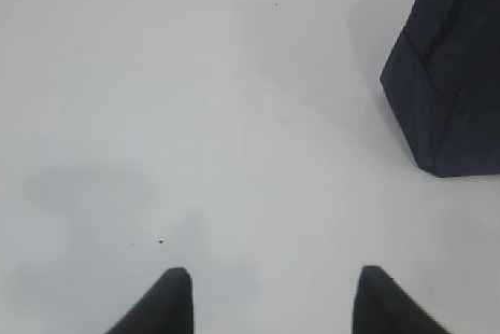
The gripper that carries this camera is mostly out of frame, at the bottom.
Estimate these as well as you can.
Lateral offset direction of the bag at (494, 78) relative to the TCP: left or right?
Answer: Right.
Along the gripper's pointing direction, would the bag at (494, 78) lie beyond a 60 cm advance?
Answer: No.
